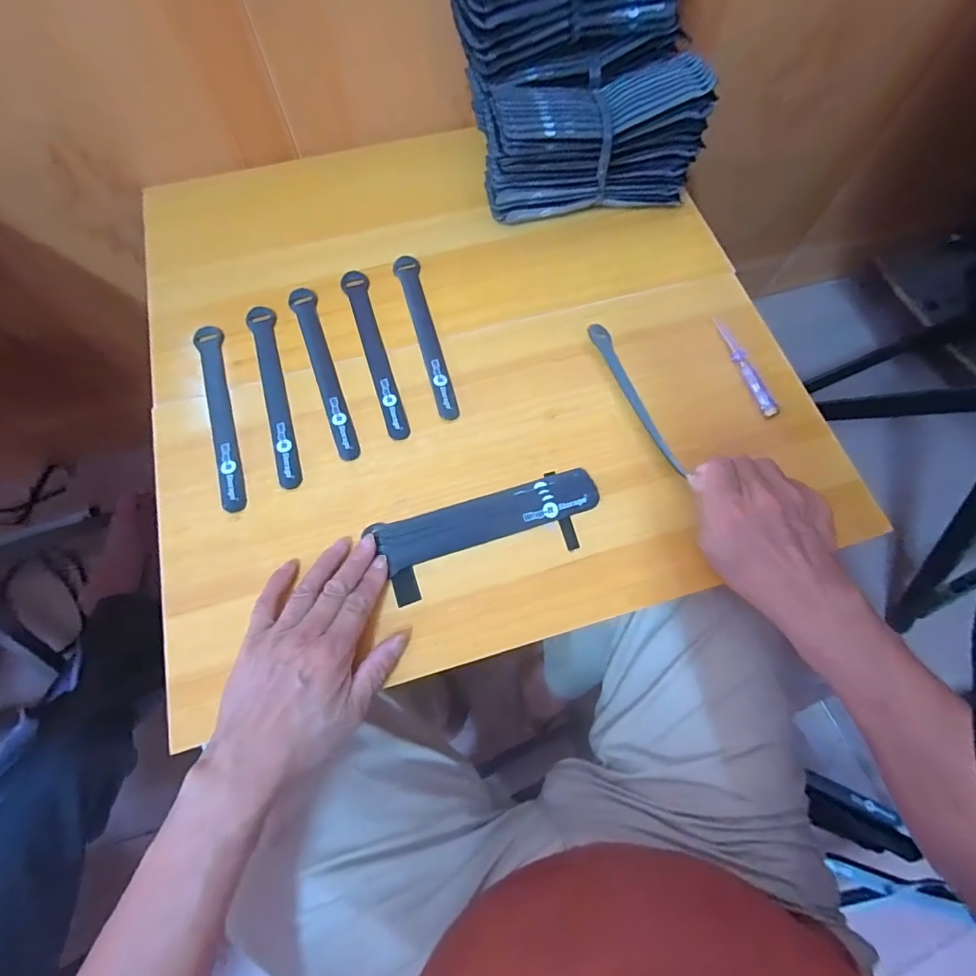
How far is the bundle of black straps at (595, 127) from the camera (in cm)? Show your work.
Edge pixels: (480, 128), (716, 97)
Actual size ≈ 24.2 cm
Apparent size = √((716 - 480)² + (128 - 97)²) = 238 px
Focal length ≈ 480 px
Distance from the camera = focal length · actual size / apparent size = 480 · 24.2 / 238 = 48.8 cm
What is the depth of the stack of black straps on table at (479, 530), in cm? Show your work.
Edge pixels: (387, 565), (599, 496)
Actual size ≈ 18.9 cm
Apparent size = √((599 - 387)² + (565 - 496)²) = 223 px
Distance from the camera = focal length · actual size / apparent size = 480 · 18.9 / 223 = 40.7 cm
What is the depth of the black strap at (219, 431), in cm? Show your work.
Edge pixels: (206, 326), (233, 513)
Actual size ≈ 17.6 cm
Apparent size = √((233 - 206)² + (513 - 326)²) = 189 px
Distance from the camera = focal length · actual size / apparent size = 480 · 17.6 / 189 = 44.7 cm
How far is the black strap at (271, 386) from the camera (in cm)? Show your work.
Edge pixels: (259, 306), (289, 490)
Actual size ≈ 17.7 cm
Apparent size = √((289 - 259)² + (490 - 306)²) = 186 px
Distance from the camera = focal length · actual size / apparent size = 480 · 17.7 / 186 = 45.7 cm
